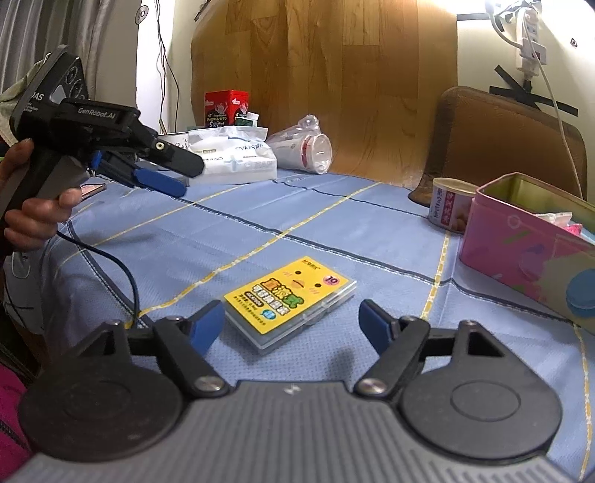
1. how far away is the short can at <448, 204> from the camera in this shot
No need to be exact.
approximately 30 cm
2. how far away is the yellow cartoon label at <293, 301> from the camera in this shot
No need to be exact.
approximately 18 cm
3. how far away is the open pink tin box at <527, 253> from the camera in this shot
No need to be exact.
approximately 17 cm
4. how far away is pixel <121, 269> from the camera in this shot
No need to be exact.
approximately 22 cm
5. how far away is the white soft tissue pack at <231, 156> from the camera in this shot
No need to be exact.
approximately 45 cm
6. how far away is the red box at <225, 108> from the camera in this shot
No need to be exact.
approximately 61 cm
